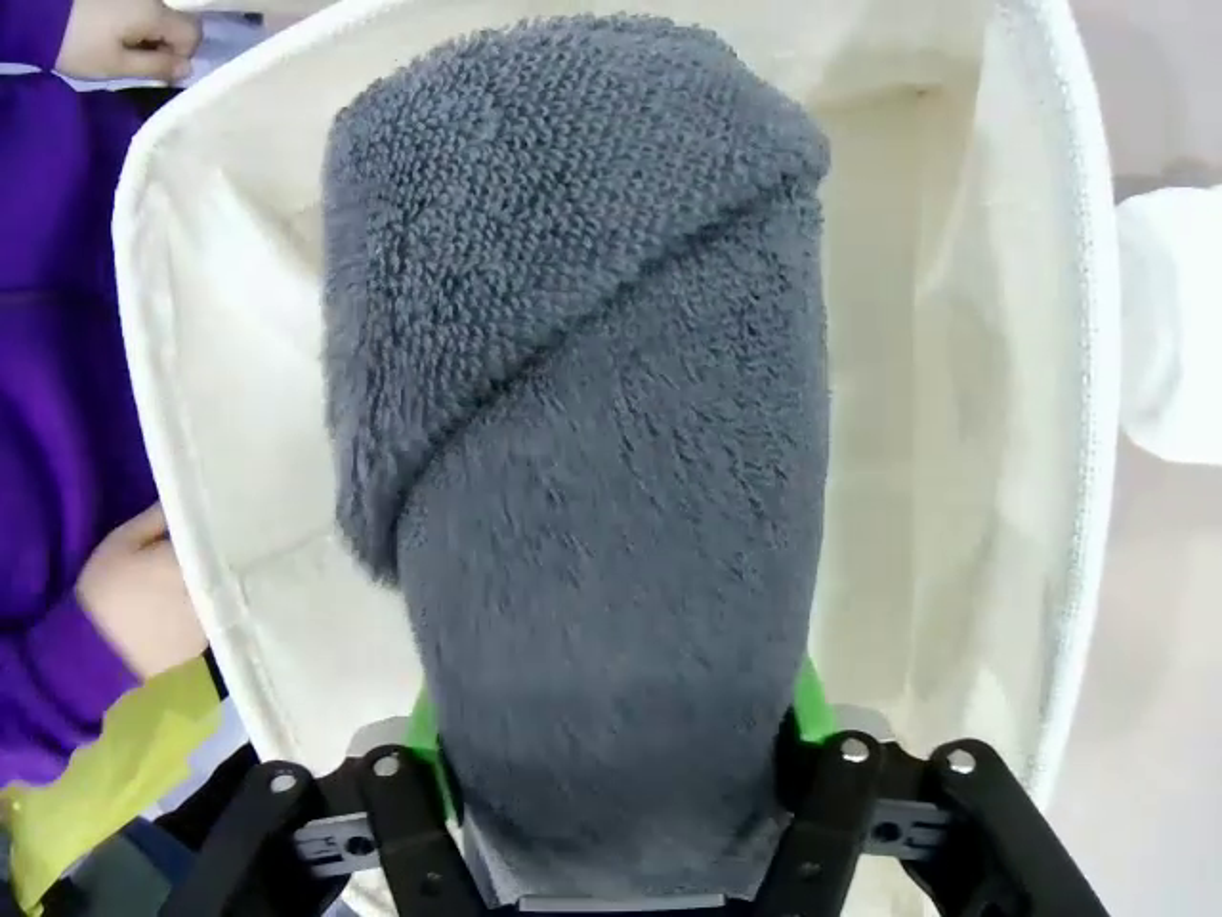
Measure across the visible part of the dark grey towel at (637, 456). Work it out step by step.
Real size ≈ 6.6 cm
Opposite edges: (335, 456), (827, 456)
Apparent size = 827 − 335 = 492 px
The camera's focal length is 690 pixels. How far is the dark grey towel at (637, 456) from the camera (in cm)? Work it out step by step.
Depth = focal length × real size ÷ apparent size = 690 × 6.6 ÷ 492 = 9.3 cm
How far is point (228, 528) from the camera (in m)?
0.181
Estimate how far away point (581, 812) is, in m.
0.102
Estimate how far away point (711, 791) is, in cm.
10.4
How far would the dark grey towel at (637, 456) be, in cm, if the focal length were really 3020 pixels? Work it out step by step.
Depth = focal length × real size ÷ apparent size = 3020 × 6.6 ÷ 492 = 40.5 cm
